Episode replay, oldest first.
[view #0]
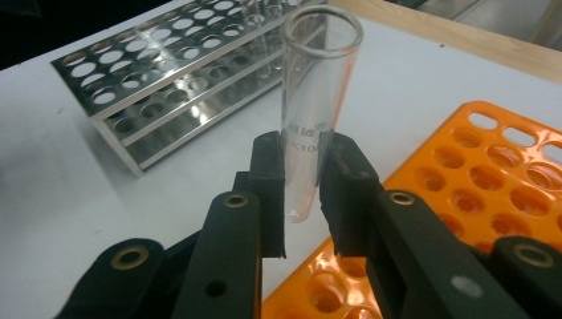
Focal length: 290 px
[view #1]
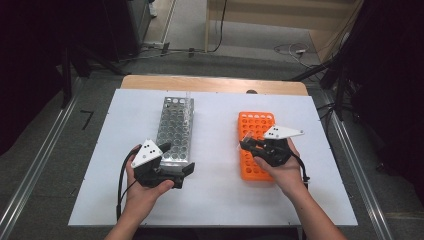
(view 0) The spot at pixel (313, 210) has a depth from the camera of 21.5 cm.
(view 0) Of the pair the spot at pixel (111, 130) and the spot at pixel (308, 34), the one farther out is the spot at pixel (111, 130).
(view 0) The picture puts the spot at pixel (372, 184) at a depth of 7.7 cm.
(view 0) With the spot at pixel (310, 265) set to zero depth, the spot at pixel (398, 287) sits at -7.6 cm.
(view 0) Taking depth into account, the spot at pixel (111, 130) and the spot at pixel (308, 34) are 19.6 cm apart.
